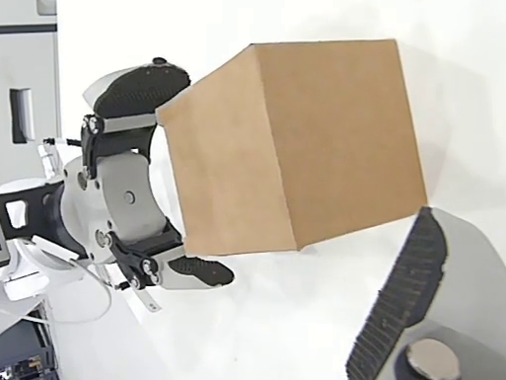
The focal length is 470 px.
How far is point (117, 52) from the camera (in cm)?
48.5
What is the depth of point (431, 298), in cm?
8.1
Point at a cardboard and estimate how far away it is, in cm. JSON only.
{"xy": [291, 145], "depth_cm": 18.1}
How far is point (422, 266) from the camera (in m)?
0.09
